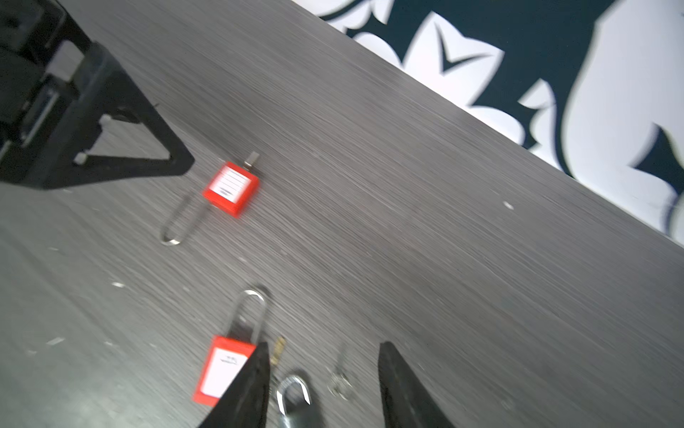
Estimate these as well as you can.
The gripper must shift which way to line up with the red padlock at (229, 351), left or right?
Left.

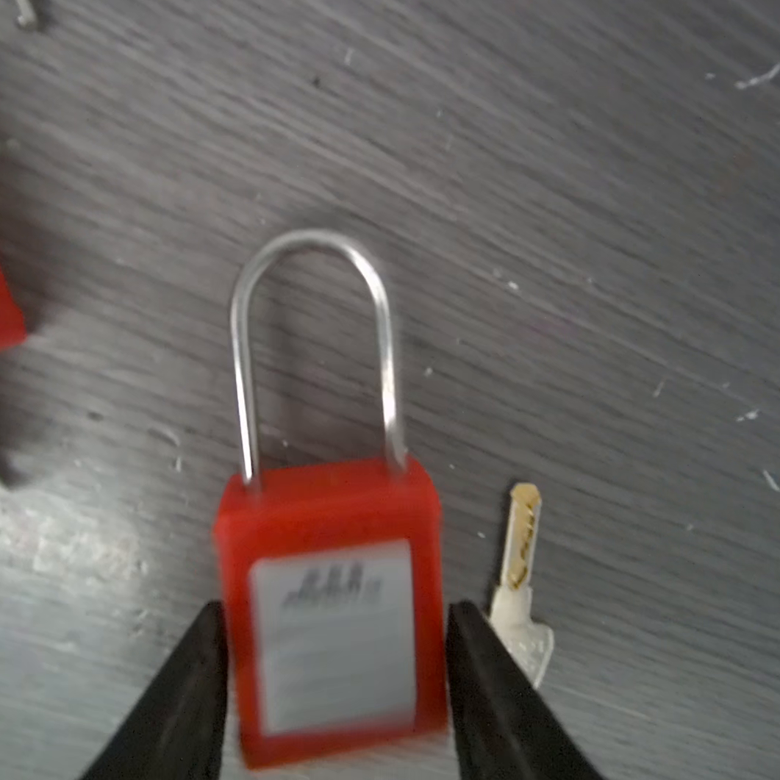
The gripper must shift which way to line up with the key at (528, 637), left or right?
Right.

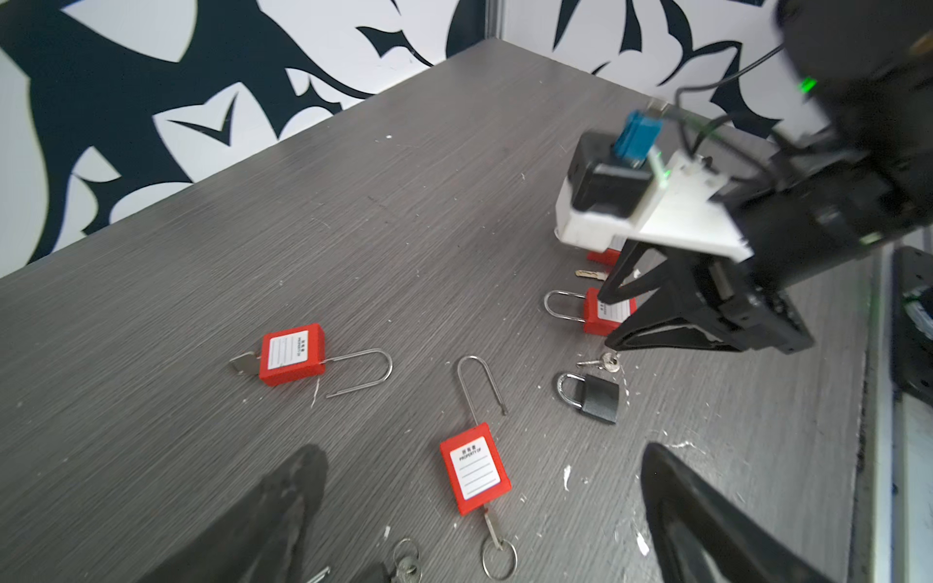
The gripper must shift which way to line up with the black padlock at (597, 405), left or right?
Right.

